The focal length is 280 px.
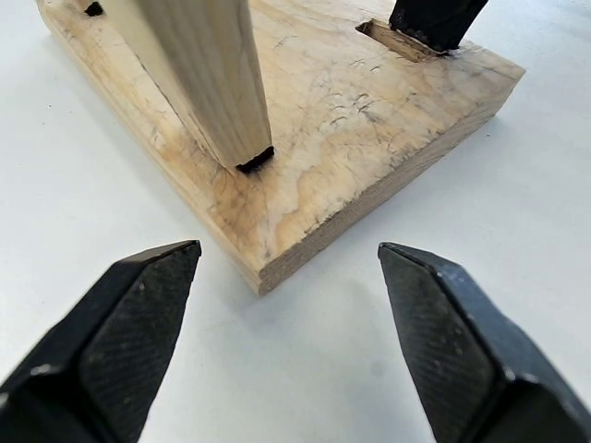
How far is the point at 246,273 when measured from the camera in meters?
0.11

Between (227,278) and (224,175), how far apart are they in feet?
0.14

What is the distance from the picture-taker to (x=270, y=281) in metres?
0.11

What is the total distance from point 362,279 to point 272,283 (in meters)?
0.04

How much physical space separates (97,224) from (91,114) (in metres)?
0.08

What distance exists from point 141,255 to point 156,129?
76 millimetres

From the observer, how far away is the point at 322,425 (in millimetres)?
96

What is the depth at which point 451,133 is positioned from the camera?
5.02 inches

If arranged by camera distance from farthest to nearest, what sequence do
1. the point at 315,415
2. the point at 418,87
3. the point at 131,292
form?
the point at 418,87
the point at 315,415
the point at 131,292

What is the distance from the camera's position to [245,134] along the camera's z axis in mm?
95

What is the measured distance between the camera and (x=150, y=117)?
0.432ft

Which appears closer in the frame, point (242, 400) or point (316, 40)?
point (242, 400)

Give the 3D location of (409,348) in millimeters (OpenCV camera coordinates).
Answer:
(32, 31, 78)

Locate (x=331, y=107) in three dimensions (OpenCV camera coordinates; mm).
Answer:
(17, -59, 129)

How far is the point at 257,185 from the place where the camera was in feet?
0.36

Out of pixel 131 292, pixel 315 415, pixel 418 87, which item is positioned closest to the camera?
pixel 131 292

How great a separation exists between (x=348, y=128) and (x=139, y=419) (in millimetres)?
121

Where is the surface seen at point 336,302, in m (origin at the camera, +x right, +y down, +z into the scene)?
(0.017, 0.027, 0.114)

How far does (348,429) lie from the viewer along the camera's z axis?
0.313 feet

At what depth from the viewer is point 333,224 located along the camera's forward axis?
11.0 centimetres

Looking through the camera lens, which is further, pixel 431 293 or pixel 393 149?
pixel 393 149

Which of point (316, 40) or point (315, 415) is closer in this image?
point (315, 415)

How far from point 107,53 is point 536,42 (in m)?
0.28
